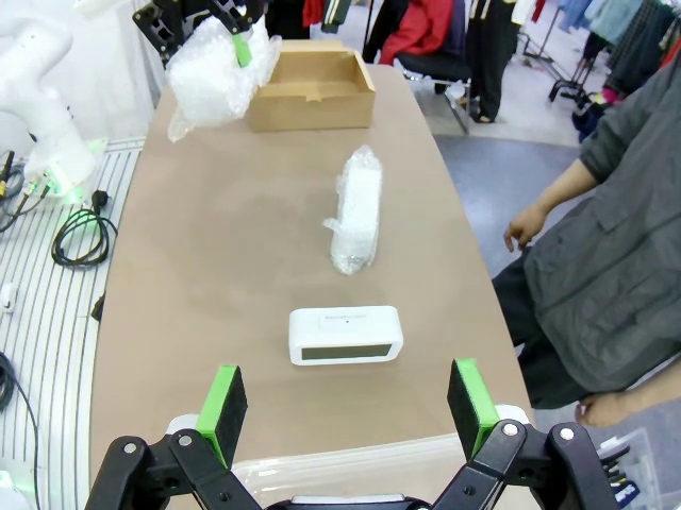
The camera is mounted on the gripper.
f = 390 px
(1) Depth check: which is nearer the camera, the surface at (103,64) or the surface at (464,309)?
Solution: the surface at (464,309)
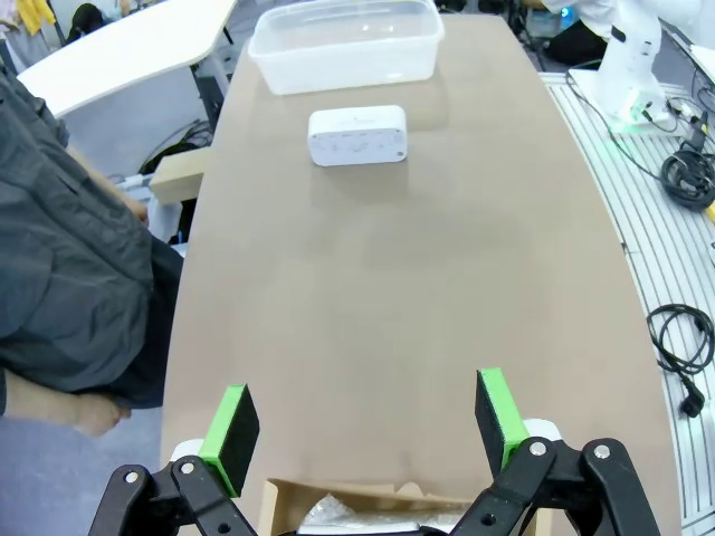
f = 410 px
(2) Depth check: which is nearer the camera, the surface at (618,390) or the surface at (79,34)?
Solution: the surface at (618,390)
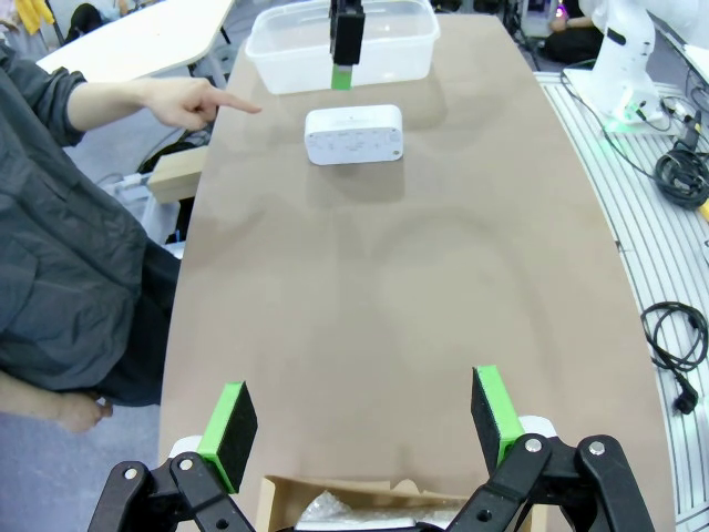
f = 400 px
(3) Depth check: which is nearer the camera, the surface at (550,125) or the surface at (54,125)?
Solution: the surface at (54,125)
